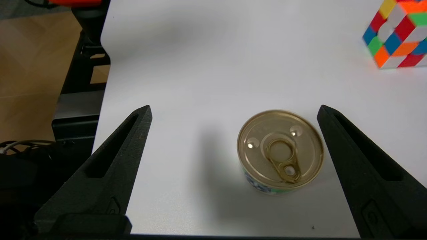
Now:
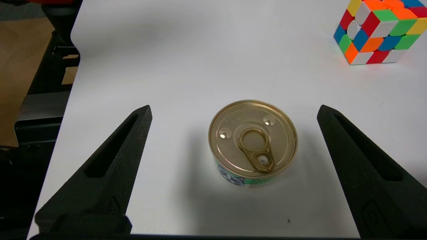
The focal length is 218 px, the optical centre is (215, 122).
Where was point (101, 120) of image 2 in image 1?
hidden
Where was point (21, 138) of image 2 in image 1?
[57, 135]
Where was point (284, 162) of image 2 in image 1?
[310, 173]
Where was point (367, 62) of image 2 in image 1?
[398, 66]
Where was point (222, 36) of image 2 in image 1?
[246, 38]
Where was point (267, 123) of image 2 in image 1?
[293, 134]
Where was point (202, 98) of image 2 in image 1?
[227, 103]
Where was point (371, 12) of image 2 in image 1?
[407, 15]
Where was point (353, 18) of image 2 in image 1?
[386, 20]
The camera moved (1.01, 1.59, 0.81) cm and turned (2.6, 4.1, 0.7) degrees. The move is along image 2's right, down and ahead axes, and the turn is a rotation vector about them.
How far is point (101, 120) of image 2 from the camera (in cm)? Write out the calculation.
Same point in image 1: hidden, so can't triangulate
Estimated depth ≈ 21.7 cm
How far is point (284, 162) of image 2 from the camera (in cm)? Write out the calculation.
Same point in image 1: (310, 173)
Lens distortion: small
Without the rotation = (310, 173) rotated by (-2.6, -4.1, -0.7) degrees = (294, 181)
Shift in y = 181 − 162 = 19 px
Pixels from centre = 181 − 122 = 59 px
Depth = (focal length × move down − pixels from centre × move ahead) / shift = (218 × 1.59 − 59 × 0.81) / 19 = (346.62 − 47.79) / 19 = 298.83 / 19 = 15.7 cm
